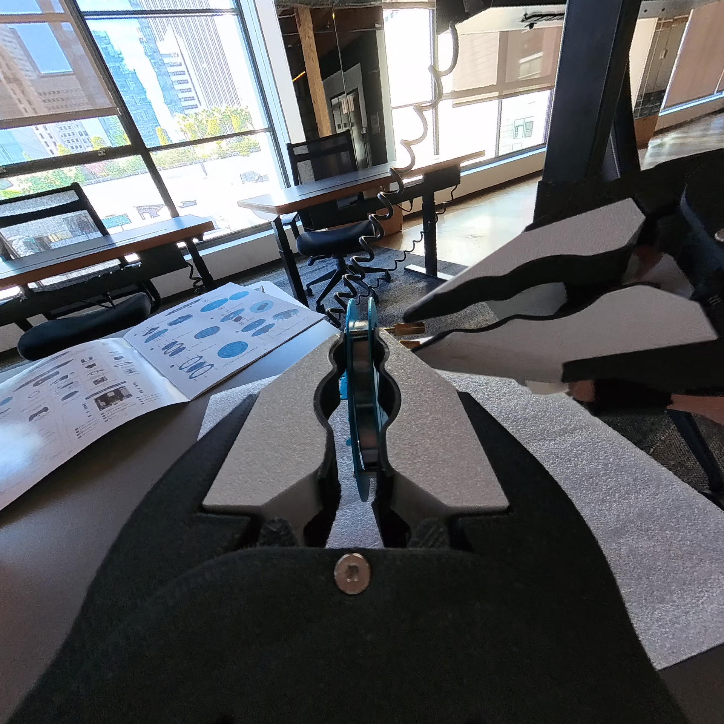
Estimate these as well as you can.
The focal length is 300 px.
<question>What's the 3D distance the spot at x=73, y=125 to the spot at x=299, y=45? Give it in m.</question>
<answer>Roughly 1.990 m in a straight line.</answer>
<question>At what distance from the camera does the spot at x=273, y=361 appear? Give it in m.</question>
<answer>Close to 0.370 m.</answer>
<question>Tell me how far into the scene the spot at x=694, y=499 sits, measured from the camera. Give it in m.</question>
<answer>Approximately 0.166 m.</answer>
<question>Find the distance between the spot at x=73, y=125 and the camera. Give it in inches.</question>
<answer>The depth is 91.1 in.</answer>
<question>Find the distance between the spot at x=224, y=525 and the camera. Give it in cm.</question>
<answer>Around 6.1 cm.</answer>
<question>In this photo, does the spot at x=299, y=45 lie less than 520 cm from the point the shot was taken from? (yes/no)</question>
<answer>yes</answer>
